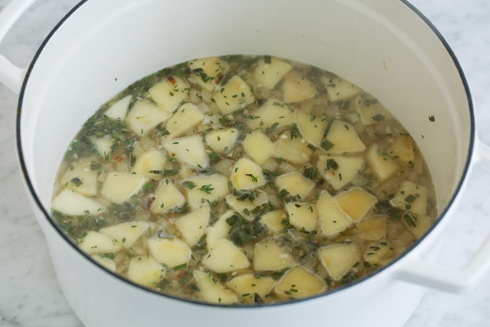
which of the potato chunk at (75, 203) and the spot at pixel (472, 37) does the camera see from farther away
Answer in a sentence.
Comparing the potato chunk at (75, 203) with the spot at pixel (472, 37), the object at greater depth is the spot at pixel (472, 37).
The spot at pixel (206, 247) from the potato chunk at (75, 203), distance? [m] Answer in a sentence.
distance from the spot at pixel (206, 247) to the potato chunk at (75, 203) is roughly 0.089 m
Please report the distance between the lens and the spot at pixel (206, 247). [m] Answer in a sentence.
The camera sees the spot at pixel (206, 247) at a depth of 0.517 m.
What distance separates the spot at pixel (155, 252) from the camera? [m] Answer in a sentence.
The z-distance from the camera to the spot at pixel (155, 252) is 0.513 m.
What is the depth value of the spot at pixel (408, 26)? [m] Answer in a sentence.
The spot at pixel (408, 26) sits 0.537 m from the camera.
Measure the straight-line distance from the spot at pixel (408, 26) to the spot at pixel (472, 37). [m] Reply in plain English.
Straight-line distance, the spot at pixel (408, 26) to the spot at pixel (472, 37): 0.131 m.
